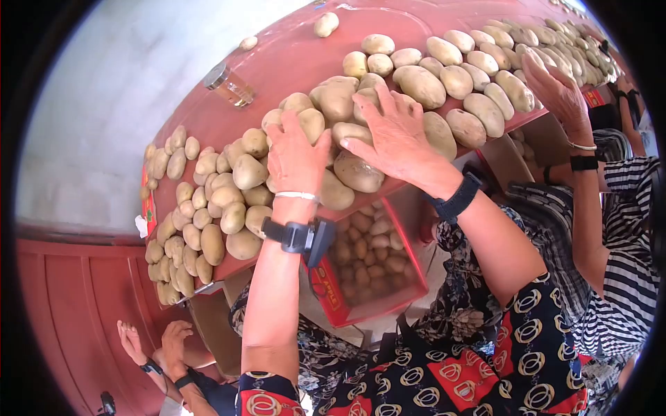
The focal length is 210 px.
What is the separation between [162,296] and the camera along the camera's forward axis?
1.522ft

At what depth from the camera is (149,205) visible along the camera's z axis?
57.4 centimetres

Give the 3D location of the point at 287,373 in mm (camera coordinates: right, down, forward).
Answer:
(-62, 181, 202)

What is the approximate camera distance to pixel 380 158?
245 mm

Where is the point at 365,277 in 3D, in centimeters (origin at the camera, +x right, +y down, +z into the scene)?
(8.4, 17.8, 67.5)

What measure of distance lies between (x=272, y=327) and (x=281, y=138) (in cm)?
23.5

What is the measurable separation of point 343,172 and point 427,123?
0.160m

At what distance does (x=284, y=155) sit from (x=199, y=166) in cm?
29.3

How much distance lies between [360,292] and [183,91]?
1.048 meters

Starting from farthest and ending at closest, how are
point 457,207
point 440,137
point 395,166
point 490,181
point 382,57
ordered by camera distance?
point 490,181 → point 382,57 → point 440,137 → point 395,166 → point 457,207

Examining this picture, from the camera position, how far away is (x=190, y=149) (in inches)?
18.03

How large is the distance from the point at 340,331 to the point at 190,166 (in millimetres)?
759

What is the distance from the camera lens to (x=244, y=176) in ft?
1.084

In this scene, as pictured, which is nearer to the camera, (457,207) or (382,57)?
(457,207)

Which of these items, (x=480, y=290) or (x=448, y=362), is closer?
(x=448, y=362)

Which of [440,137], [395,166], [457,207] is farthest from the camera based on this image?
[440,137]

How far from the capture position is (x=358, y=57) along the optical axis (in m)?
0.333

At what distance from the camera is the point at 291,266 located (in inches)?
9.77

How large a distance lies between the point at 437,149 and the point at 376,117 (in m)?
0.119

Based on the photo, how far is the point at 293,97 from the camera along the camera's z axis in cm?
30.8

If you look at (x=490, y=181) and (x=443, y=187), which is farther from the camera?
(x=490, y=181)

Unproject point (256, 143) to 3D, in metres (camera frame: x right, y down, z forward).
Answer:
(-0.152, -0.142, 0.348)

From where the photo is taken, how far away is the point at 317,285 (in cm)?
51.4
